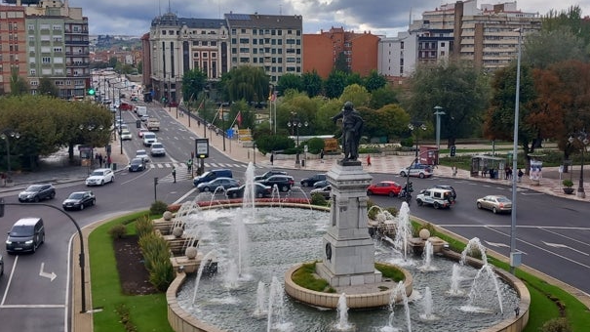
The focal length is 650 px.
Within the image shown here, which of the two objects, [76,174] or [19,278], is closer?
[19,278]

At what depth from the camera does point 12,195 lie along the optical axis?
51.0 m

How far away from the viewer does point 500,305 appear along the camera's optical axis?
80.0 feet

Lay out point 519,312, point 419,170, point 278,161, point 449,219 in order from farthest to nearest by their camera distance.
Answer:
point 278,161
point 419,170
point 449,219
point 519,312

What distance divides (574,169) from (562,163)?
1.75 metres

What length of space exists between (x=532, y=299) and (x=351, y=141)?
959cm

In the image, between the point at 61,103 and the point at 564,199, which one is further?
the point at 61,103

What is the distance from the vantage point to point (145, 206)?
153 feet

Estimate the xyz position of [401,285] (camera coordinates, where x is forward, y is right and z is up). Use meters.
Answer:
(25.29, 4.11, -4.62)

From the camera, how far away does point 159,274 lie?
2754cm

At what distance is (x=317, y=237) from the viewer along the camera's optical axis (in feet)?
119

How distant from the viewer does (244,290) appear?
2694 cm

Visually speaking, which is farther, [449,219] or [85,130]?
[85,130]

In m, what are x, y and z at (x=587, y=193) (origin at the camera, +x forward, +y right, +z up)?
(52.97, 23.60, -2.24)

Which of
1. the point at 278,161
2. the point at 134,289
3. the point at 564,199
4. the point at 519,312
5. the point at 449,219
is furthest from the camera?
the point at 278,161

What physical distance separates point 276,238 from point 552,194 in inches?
1081

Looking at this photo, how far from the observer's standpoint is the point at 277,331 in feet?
73.4

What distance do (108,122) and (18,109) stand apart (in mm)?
10868

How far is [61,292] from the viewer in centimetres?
2795

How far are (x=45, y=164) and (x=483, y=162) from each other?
44.1 m

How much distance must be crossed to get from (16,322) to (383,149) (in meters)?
58.4

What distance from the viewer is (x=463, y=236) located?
124 feet

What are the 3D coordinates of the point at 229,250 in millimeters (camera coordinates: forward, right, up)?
(33108, -3311, -4275)
